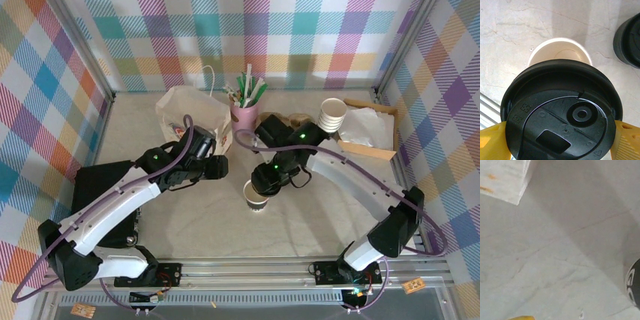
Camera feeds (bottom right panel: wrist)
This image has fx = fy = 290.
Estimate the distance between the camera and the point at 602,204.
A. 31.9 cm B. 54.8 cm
A
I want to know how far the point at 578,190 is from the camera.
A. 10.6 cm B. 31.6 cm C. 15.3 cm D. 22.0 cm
B
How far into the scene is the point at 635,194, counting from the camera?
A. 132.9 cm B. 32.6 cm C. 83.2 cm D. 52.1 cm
B
